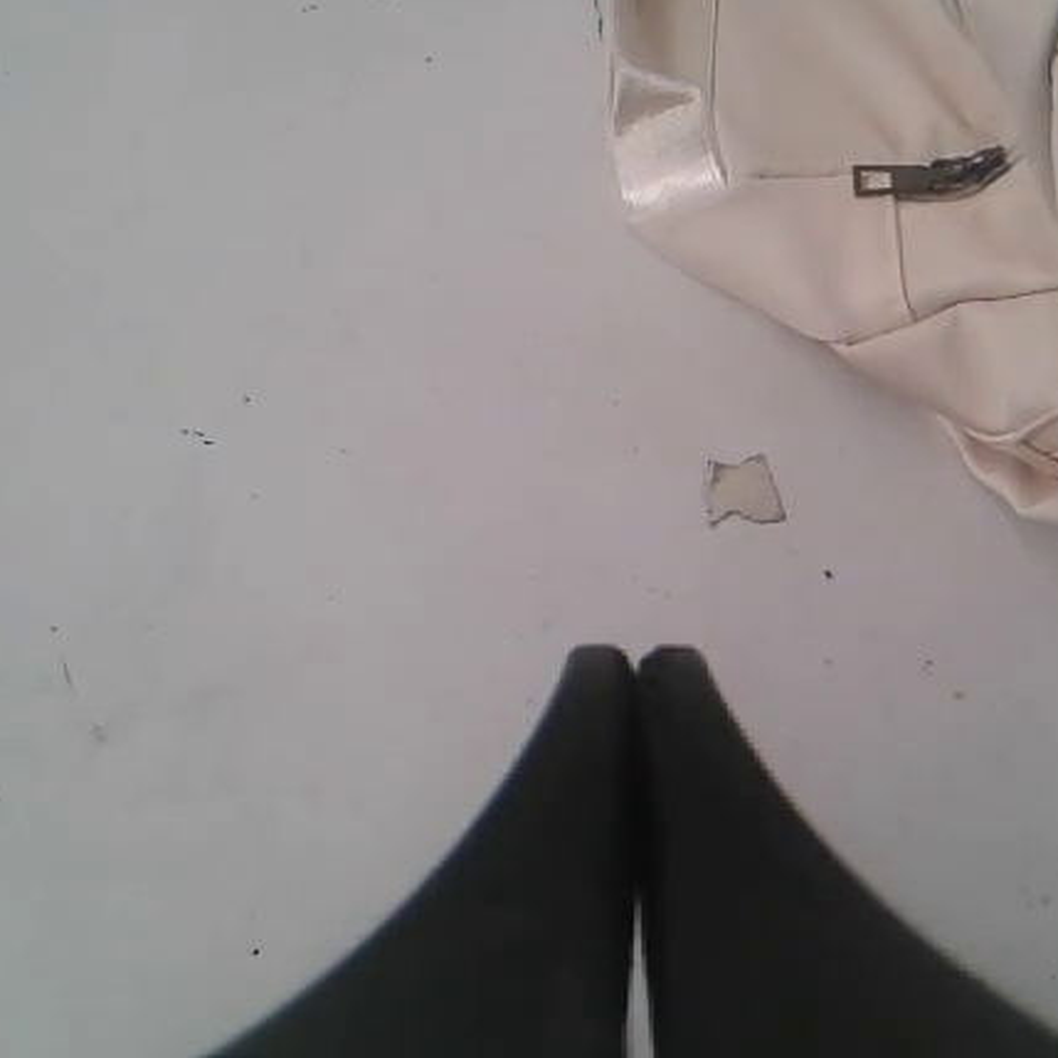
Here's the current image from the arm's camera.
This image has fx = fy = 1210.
Would the small torn scrap go between two walls 5 centimetres apart? Yes or no? yes
Range to the small torn scrap, in cm? Leave out the unit. 32.3
